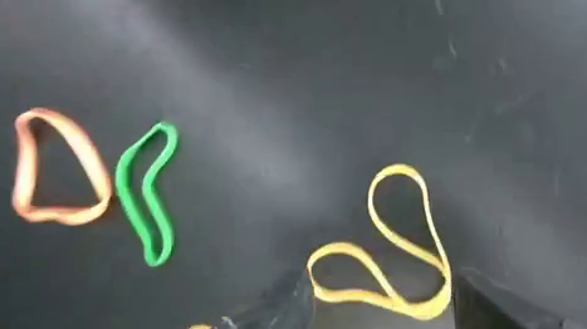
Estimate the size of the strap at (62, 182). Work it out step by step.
Real size ≈ 5.8 cm
Edges: (61, 222), (65, 115)
Apparent size = √((65 − 61)² + (222 − 115)²) = 107 px
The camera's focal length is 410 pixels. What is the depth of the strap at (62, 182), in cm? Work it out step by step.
Distance from the camera = focal length × real size ÷ apparent size = 410 × 5.8 ÷ 107 = 22.2 cm
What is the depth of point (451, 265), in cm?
20.9
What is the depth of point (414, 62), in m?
0.206
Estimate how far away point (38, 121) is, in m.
0.223
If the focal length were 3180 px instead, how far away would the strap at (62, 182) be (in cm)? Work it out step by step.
Distance from the camera = focal length × real size ÷ apparent size = 3180 × 5.8 ÷ 107 = 172.4 cm
